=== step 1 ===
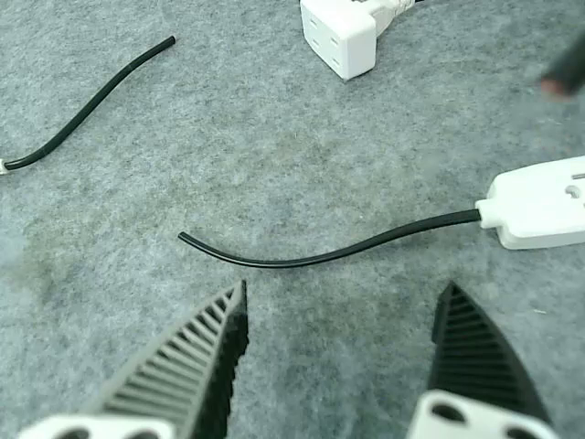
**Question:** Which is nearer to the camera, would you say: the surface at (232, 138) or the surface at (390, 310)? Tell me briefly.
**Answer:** The surface at (390, 310), I think.

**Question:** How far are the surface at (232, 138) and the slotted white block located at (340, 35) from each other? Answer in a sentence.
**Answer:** The distance is about 7.3 cm.

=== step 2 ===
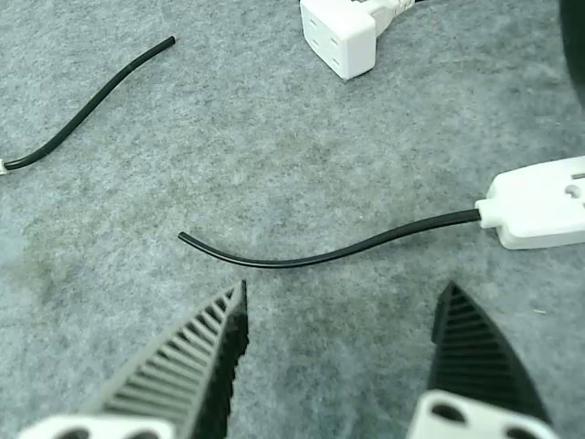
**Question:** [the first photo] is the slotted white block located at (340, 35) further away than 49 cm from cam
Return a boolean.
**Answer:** false

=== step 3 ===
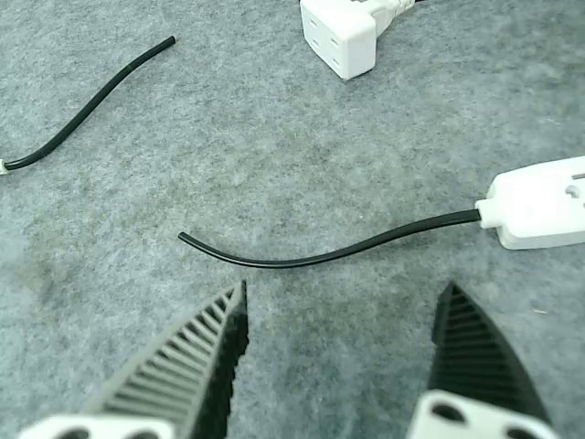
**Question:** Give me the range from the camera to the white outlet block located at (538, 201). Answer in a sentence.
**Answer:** Its depth is about 15.3 cm.

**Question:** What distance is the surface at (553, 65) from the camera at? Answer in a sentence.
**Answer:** The surface at (553, 65) sits about 20.1 cm away.

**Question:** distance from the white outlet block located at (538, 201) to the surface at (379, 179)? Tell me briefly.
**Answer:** approx 6.4 cm

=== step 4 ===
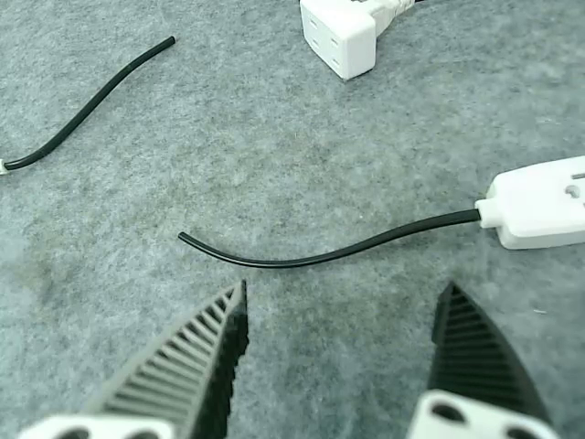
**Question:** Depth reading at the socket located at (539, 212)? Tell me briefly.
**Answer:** Roughly 15.3 cm.

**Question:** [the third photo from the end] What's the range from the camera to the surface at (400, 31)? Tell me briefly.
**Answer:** Depth: 23.1 cm.

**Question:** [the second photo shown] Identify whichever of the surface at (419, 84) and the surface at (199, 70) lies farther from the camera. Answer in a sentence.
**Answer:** The surface at (199, 70) is further.

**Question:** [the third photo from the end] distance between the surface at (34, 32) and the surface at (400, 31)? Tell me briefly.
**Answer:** roughly 25.7 cm

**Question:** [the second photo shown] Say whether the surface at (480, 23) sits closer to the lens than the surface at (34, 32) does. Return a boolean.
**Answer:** true

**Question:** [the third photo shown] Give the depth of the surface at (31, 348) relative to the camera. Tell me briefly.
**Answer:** 18.2 cm from the camera.

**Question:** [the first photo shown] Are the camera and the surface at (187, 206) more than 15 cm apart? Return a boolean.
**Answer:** true

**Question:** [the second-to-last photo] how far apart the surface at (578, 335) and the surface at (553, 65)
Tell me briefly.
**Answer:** 13.1 cm

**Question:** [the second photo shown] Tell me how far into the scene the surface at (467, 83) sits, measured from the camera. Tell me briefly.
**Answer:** 20.6 cm, roughly.

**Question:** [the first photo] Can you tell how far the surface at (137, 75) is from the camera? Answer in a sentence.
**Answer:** It's about 25.4 cm away.

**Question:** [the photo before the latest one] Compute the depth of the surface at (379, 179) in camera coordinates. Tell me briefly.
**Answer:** 19.0 cm or so.

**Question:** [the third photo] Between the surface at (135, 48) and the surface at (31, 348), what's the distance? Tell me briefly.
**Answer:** Approximately 18.9 cm.

